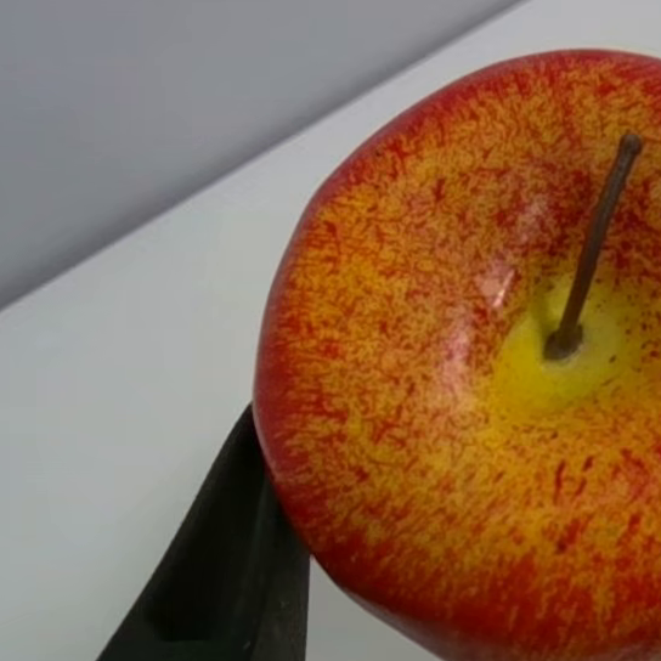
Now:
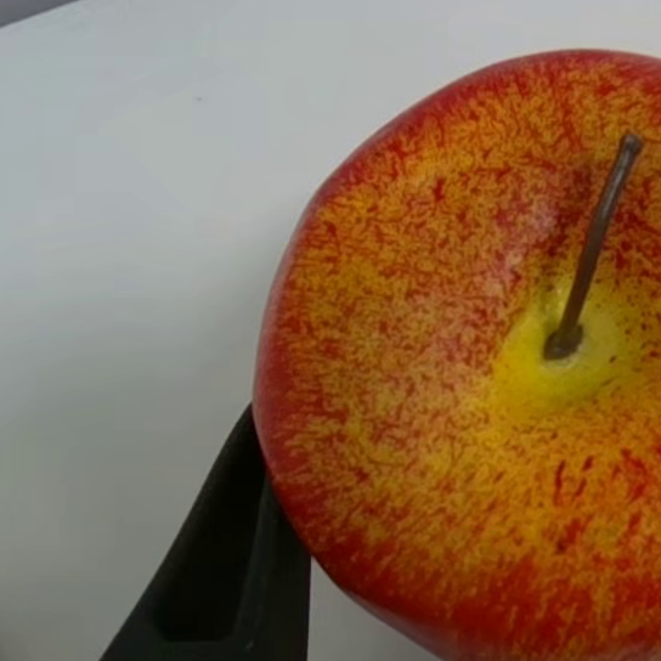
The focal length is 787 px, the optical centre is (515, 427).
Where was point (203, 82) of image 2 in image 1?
out of view
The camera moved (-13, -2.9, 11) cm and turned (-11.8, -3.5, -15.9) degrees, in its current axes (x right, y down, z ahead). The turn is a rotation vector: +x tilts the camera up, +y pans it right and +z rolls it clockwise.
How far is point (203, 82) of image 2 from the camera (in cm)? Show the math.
In image 1: out of view, so can't triangulate
Estimated depth ≈ 18.8 cm
